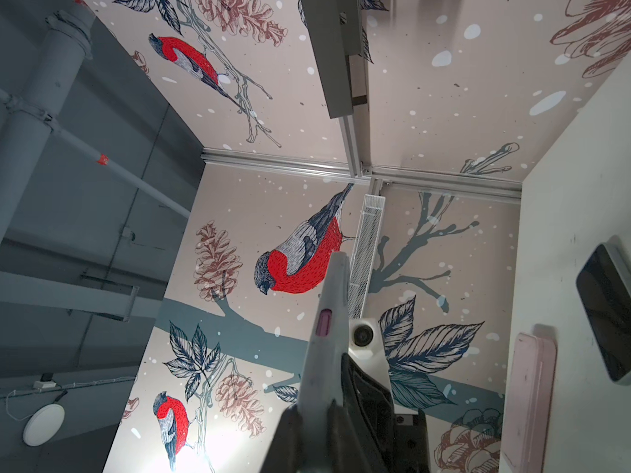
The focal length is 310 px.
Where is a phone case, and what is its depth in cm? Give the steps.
Location: (530, 386)
Edges: (505, 405), (549, 411)
Apparent size = sqrt((549 - 505)^2 + (411 - 405)^2) = 44 px
Actual size: about 7.0 cm
Distance = focal length * actual size / apparent size = 310 * 7.0 / 44 = 49.3 cm
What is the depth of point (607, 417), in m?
0.343
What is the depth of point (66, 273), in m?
2.631
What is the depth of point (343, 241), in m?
0.877
